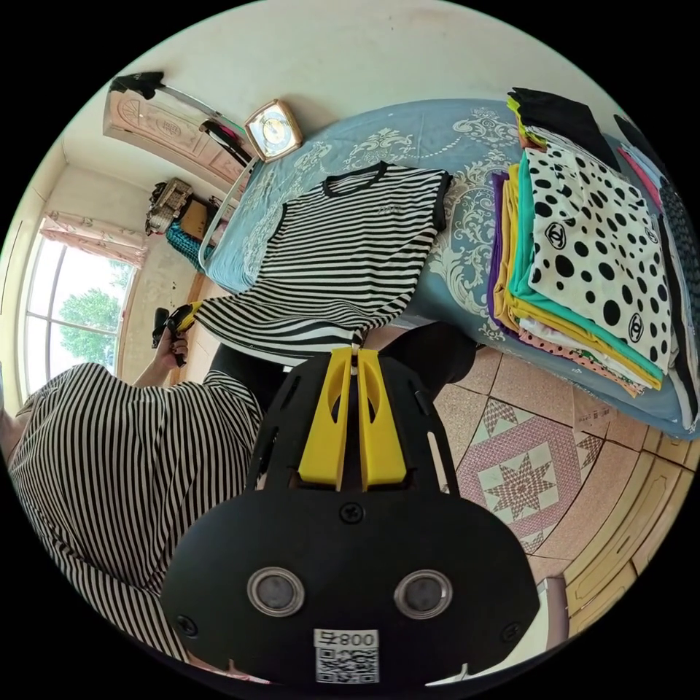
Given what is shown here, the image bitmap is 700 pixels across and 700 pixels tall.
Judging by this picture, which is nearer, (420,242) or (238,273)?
(420,242)

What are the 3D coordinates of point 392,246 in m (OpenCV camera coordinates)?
(0.088, -0.247, 0.420)

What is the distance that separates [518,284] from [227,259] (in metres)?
1.195

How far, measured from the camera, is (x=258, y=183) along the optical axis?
95.1 centimetres

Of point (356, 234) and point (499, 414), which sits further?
point (499, 414)

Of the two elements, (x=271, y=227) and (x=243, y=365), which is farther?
(x=271, y=227)

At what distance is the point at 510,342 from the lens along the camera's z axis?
1.096 feet

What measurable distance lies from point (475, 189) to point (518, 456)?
0.984 m

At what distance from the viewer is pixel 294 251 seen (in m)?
0.574

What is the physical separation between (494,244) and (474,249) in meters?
0.044

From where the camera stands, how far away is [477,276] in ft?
1.067

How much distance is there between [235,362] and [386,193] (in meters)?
0.604

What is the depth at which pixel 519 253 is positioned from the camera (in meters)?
0.207

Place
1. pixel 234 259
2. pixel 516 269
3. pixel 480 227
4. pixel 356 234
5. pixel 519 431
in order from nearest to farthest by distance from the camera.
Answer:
pixel 516 269, pixel 480 227, pixel 356 234, pixel 519 431, pixel 234 259

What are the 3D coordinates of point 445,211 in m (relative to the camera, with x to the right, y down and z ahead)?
(0.211, -0.329, 0.373)

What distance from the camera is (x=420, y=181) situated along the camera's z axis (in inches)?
15.84

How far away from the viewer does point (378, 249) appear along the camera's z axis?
1.429 ft

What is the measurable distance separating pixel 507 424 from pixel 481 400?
0.527 feet

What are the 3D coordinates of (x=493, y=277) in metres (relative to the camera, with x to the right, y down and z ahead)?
(0.250, -0.140, 0.301)

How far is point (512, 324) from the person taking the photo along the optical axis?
0.872 feet

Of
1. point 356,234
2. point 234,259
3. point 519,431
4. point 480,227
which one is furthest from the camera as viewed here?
point 234,259

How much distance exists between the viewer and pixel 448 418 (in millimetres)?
838

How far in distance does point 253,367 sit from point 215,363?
126 millimetres
